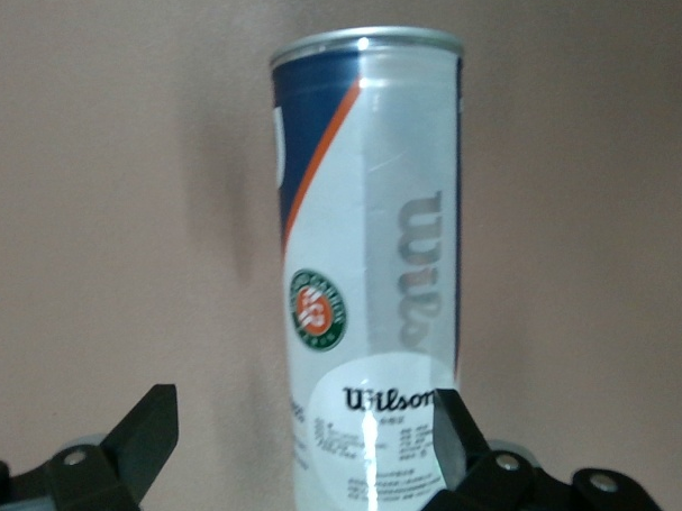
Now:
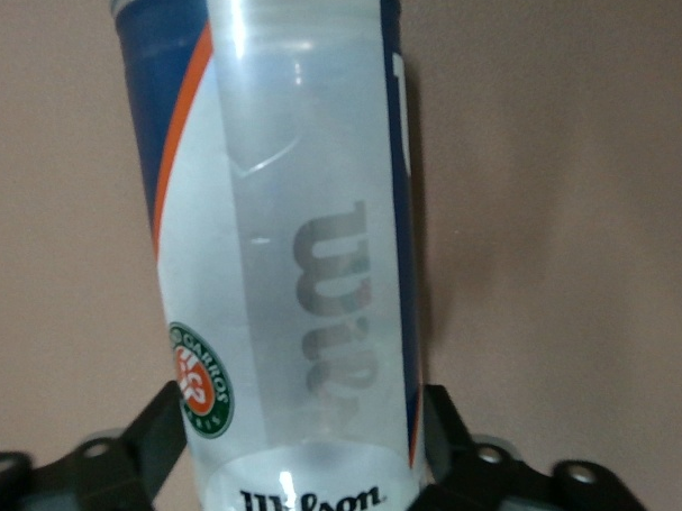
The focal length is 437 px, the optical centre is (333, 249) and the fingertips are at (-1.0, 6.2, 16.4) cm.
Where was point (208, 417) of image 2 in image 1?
[324, 335]
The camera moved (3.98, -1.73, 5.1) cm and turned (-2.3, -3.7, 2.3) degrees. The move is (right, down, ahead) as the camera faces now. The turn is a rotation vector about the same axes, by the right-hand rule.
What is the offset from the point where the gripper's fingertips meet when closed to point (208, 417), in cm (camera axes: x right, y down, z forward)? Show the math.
Same point in image 1: (324, 335)
Lens distortion: small
Corrected for the turn = (324, 335) rotated by (2.3, 3.7, -2.3) degrees = (355, 317)
Disparity in x = 355 - 208 = 147 px
Pixels from centre = 355 - 333 = 22 px
Depth = (focal length * move right - pixels from centre * move ahead) / disparity = (437 * 3.98 - 22 * 5.1) / 147 = (1739.26 - 112.2) / 147 = 1627.06 / 147 = 11.1 cm
Right of the camera = (x - centre x) * depth / focal length = (208 - 333) * 11.1 / 437 = -3.2 cm
Down from the camera = (y - centre y) * depth / focal length = (417 - 249) * 11.1 / 437 = 4.3 cm
From the fingertips = (right, down, depth) - fingertips = (-3.2, 4.3, 11.1) - (-1.0, 6.2, 16.4) = (-2.2, -1.9, -5.3) cm
Is that point where the fingertips would close? no
